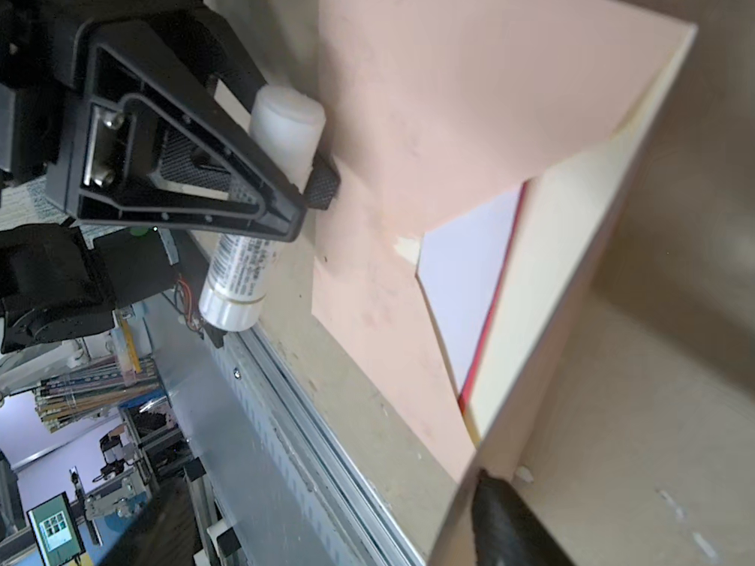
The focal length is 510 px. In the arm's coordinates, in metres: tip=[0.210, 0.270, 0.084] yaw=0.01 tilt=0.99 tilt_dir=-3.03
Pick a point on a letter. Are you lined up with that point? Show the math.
Letter: pixel (471, 281)
Where the gripper would land if it went straight down: (557, 353)
Gap right in the picture ~ -0.028 m
Gap up in the picture ~ 0.004 m
Picture right, in the arm's axes = (cos(yaw), sin(yaw)) = (cos(0.01), sin(0.01)) = (1.000, 0.010)
Picture up, in the arm's axes = (-sin(yaw), cos(yaw)) = (-0.010, 1.000)
Move = gap right * picture right + gap up * picture up = -0.028 * (1.000, 0.010) + 0.004 * (-0.010, 1.000) = (-0.028, 0.004) m
Target = tip + move = (0.210, 0.270) + (-0.028, 0.004) = (0.182, 0.274) m
Length of the move = sqrt((-0.028)**2 + 0.004**2) = 0.028 m
Lined up (within 0.02 m)? 0.028 >= 0.02, so no
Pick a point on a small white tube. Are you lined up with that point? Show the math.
Small white tube: pixel (237, 281)
Where the gripper would land if it went straight down: (557, 353)
Gap right in the picture ~ -0.101 m
Gap up in the picture ~ -0.025 m (measured parallel to the ground, though from here the point appears above the landing spot)
Picture right, in the arm's axes = (cos(yaw), sin(yaw)) = (cos(0.01), sin(0.01)) = (1.000, 0.010)
Picture up, in the arm's axes = (-sin(yaw), cos(yaw)) = (-0.010, 1.000)
Move = gap right * picture right + gap up * picture up = -0.101 * (1.000, 0.010) + (-0.025) * (-0.010, 1.000) = (-0.101, -0.026) m
Target = tip + move = (0.210, 0.270) + (-0.101, -0.026) = (0.109, 0.244) m
Length of the move = sqrt((-0.101)**2 + (-0.026)**2) = 0.104 m
Lined up (within 0.02 m)? 0.104 >= 0.02, so no
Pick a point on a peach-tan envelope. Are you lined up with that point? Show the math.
Peach-tan envelope: pixel (440, 93)
Where the gripper would land if it went straight down: (557, 353)
Gap right in the picture ~ -0.046 m
Gap up in the picture ~ 0.050 m
Picture right, in the arm's axes = (cos(yaw), sin(yaw)) = (cos(0.01), sin(0.01)) = (1.000, 0.010)
Picture up, in the arm's axes = (-sin(yaw), cos(yaw)) = (-0.010, 1.000)
Move = gap right * picture right + gap up * picture up = -0.046 * (1.000, 0.010) + 0.050 * (-0.010, 1.000) = (-0.046, 0.050) m
Target = tip + move = (0.210, 0.270) + (-0.046, 0.050) = (0.164, 0.320) m
Length of the move = sqrt((-0.046)**2 + 0.050**2) = 0.068 m
Lined up (within 0.02 m)? 0.068 >= 0.02, so no
